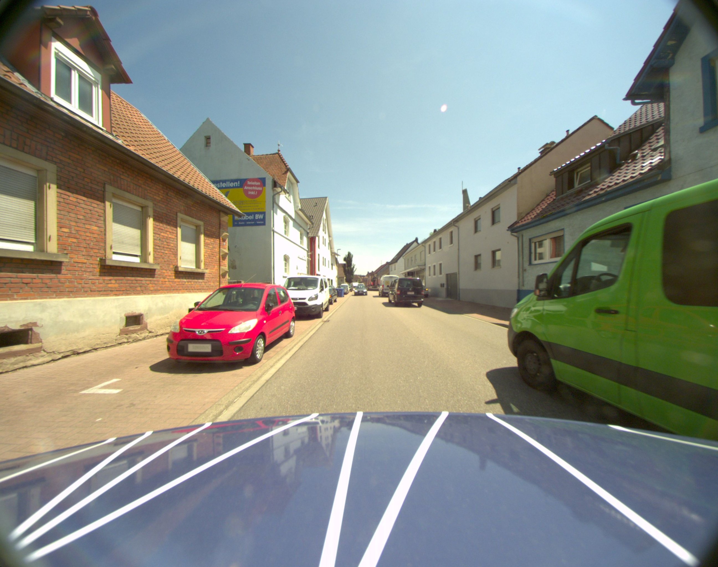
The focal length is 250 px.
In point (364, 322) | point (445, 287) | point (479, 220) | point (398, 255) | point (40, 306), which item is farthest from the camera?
point (398, 255)

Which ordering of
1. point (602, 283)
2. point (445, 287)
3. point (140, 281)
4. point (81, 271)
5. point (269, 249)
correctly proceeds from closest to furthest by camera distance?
1. point (602, 283)
2. point (81, 271)
3. point (140, 281)
4. point (269, 249)
5. point (445, 287)

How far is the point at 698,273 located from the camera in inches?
70.2

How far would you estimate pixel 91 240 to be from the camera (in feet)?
17.7

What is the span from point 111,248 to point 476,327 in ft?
36.3

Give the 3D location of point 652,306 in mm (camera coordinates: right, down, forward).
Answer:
(2502, 169, 2160)

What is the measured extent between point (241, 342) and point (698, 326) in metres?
5.26

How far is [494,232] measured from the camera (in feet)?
51.5

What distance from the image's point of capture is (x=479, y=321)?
36.0 ft

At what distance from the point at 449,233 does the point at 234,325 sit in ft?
74.0

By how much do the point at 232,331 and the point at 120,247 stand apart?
12.9 ft

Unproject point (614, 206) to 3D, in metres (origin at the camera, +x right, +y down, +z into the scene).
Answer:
(8.29, -2.59, 8.22)

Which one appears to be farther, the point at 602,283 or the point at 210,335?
the point at 210,335

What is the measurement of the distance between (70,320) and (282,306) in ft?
13.3

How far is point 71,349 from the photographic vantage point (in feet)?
16.3

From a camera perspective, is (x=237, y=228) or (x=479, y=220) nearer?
(x=237, y=228)

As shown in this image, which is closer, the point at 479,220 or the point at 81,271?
the point at 81,271

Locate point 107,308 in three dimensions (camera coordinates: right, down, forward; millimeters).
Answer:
(-5664, 485, 5656)

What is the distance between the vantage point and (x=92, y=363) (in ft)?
16.9

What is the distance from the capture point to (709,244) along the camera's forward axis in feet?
5.87

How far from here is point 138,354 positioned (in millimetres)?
5844

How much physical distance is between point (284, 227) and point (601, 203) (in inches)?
665

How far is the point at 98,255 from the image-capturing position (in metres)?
5.52
